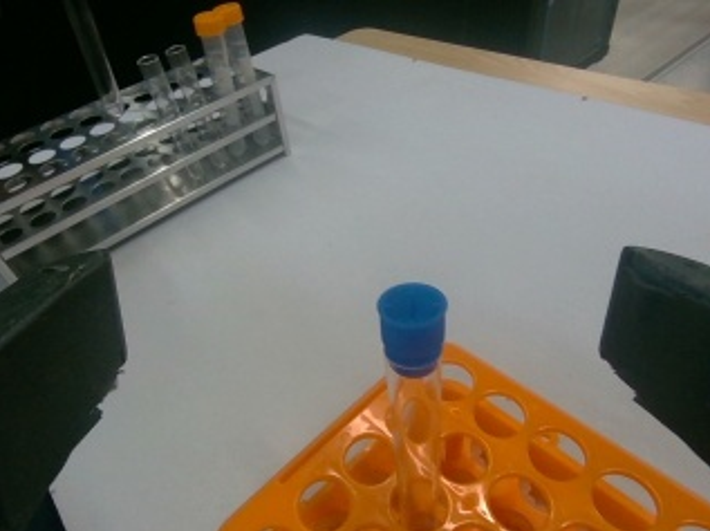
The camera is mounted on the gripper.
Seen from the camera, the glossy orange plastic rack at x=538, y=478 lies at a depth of 15.9 cm.
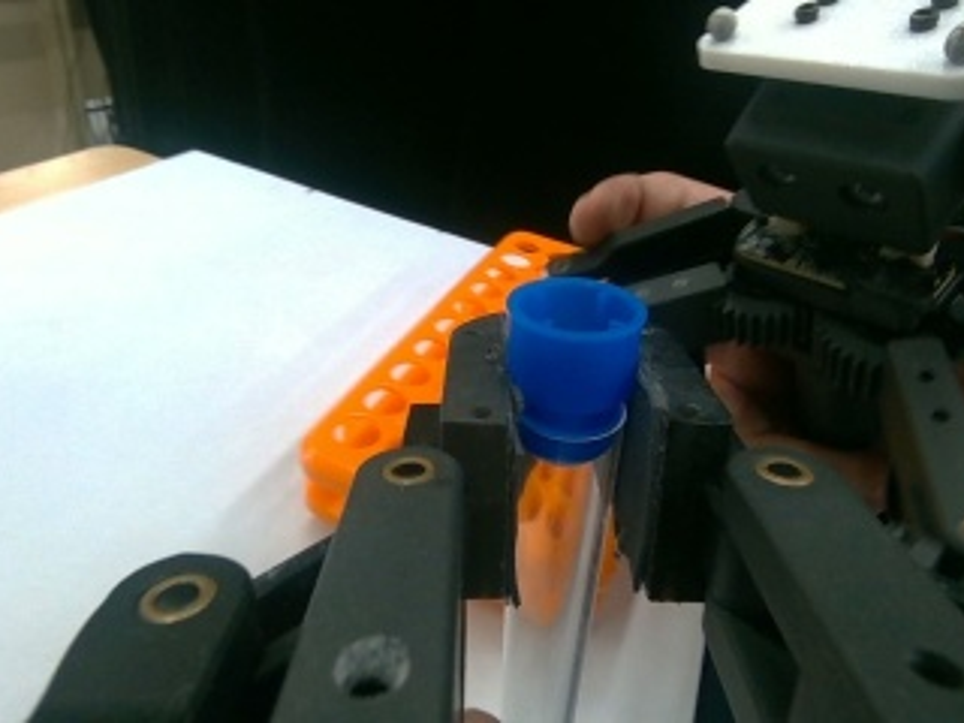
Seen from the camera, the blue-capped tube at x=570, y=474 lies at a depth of 9.1 cm.
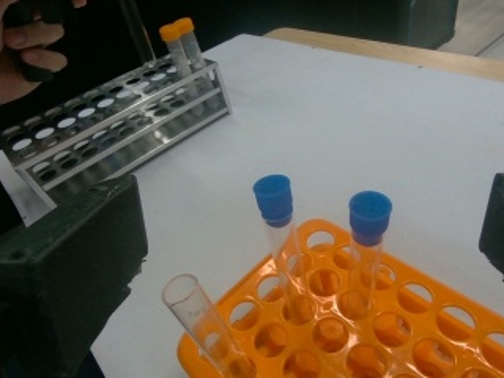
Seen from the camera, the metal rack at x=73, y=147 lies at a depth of 35.9 cm.
